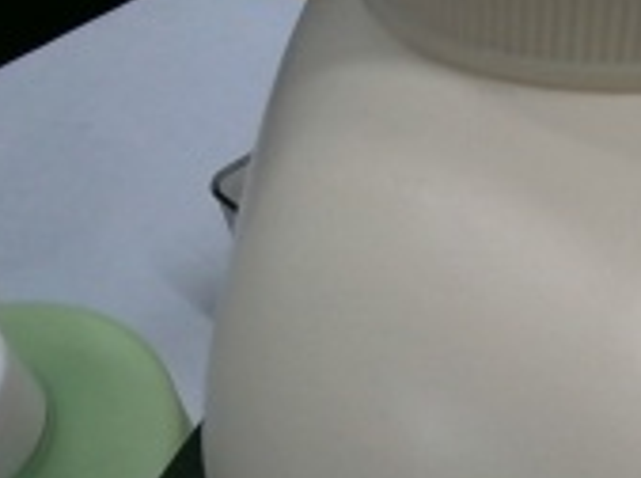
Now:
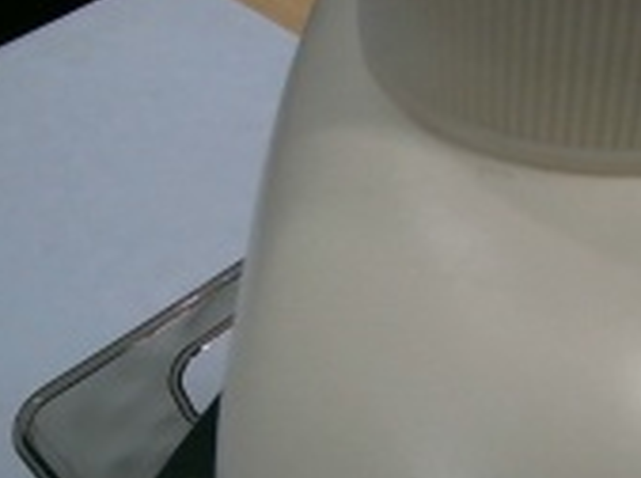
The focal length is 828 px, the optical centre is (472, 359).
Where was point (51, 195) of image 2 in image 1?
[163, 106]
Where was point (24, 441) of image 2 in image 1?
[215, 196]
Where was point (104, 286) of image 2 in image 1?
[206, 159]
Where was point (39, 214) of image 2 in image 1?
[158, 117]
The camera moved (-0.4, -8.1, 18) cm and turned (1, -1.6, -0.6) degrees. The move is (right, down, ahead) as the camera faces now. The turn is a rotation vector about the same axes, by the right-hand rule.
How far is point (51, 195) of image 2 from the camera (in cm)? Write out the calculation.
Same point in image 1: (163, 106)
Lens distortion: small
Without the rotation = (163, 106) rotated by (-1, 1.6, 0.6) degrees = (193, 121)
Parallax in x = 193 - 51 = 142 px
Pixels from centre = 193 - 472 = -279 px
Depth = (focal length × move right - pixels from centre × move ahead) / parallax = (828 × (-0.4) - (-279) × 18) / 142 = (-331.2 - (-5022)) / 142 = 4690.8 / 142 = 33.0 cm
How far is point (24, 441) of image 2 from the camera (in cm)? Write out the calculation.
Same point in image 1: (215, 196)
Lens distortion: small
Without the rotation = (215, 196) rotated by (-1, 1.6, 0.6) degrees = (243, 210)
Parallax in y = 210 - 441 = -231 px
Pixels from centre = 210 - 359 = -149 px
Depth = (focal length × move down - pixels from centre × move ahead) / parallax = (828 × (-8.1) - (-149) × 18) / (-231) = (-6706.8 - (-2682)) / (-231) = -4024.8 / (-231) = 17.4 cm
